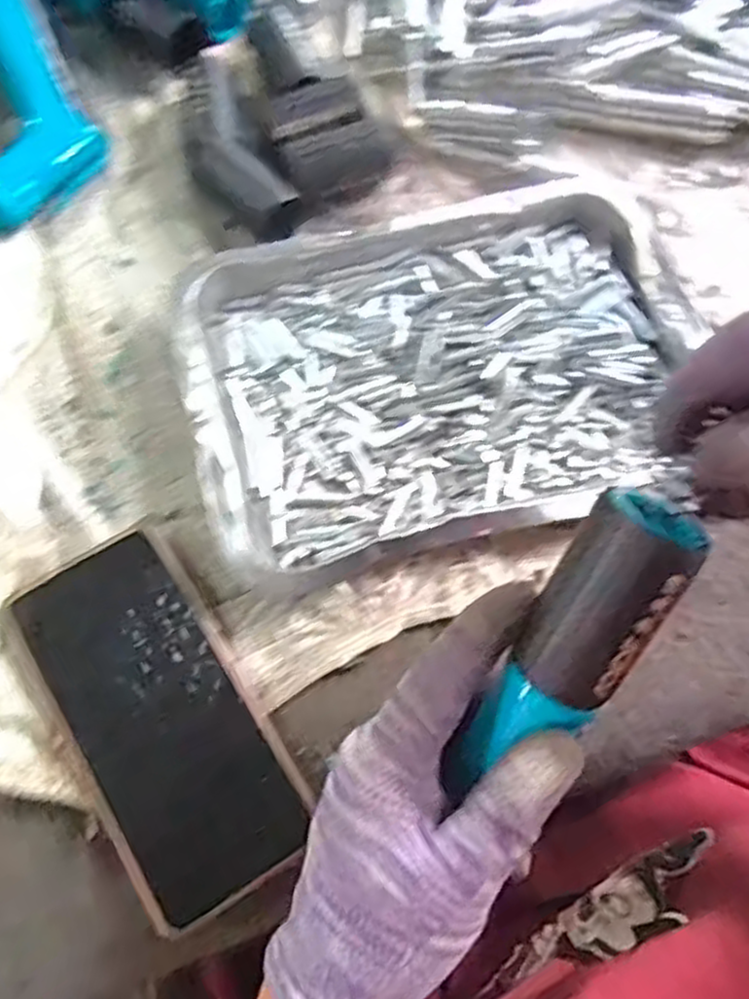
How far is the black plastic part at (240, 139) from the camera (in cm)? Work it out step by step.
Edges: (191, 66), (287, 237)
Actual span ≈ 11.1 cm
Span in pixels = √((287 − 191)² + (237 − 66)²) = 196 px
Focal length ≈ 760 px
Depth = focal length × actual span / span in pixels = 760 × 11.1 / 196 = 43.0 cm
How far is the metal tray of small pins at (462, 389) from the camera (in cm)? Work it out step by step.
Edges: (188, 412), (689, 305)
Actual span ≈ 25.6 cm
Span in pixels = √((689 − 188)² + (412 − 305)²) = 512 px
Depth = focal length × actual span / span in pixels = 760 × 25.6 / 512 = 38.0 cm
